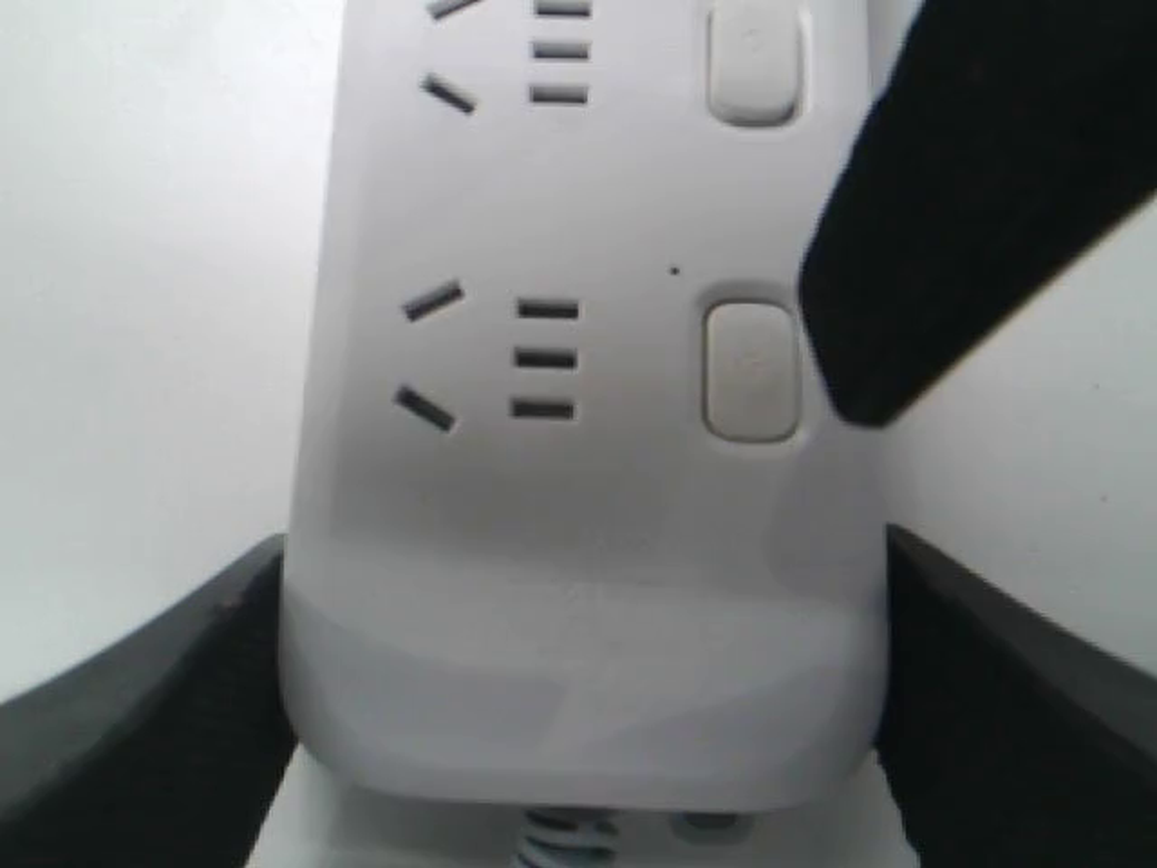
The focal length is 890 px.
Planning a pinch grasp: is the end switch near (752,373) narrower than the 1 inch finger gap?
yes

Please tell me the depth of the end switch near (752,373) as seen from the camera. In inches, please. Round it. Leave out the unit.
4

